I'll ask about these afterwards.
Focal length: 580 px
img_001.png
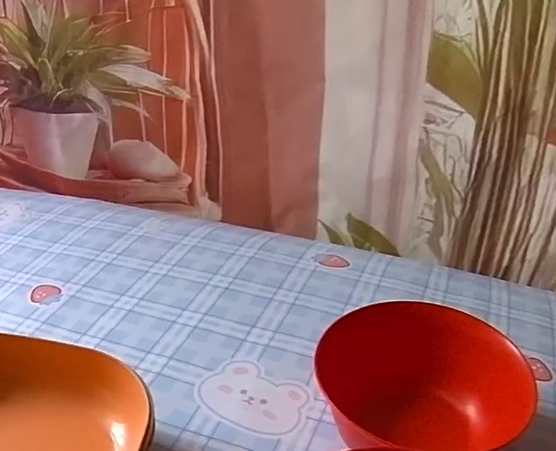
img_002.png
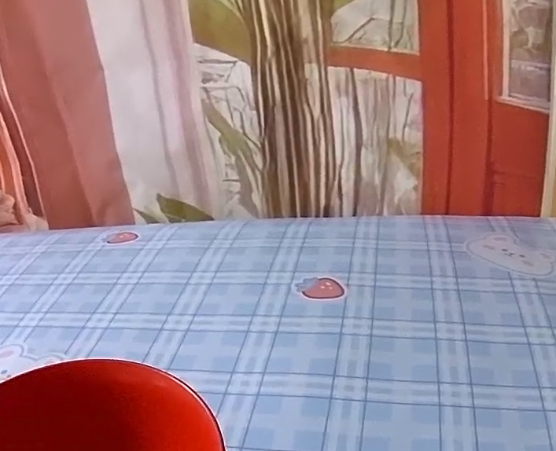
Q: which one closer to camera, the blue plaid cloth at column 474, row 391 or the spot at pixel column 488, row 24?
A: blue plaid cloth at column 474, row 391
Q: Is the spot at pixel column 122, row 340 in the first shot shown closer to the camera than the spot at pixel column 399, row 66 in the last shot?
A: Yes.
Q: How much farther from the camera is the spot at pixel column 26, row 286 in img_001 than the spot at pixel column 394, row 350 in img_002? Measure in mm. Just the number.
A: 137
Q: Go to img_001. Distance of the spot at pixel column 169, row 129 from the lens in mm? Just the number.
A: 623
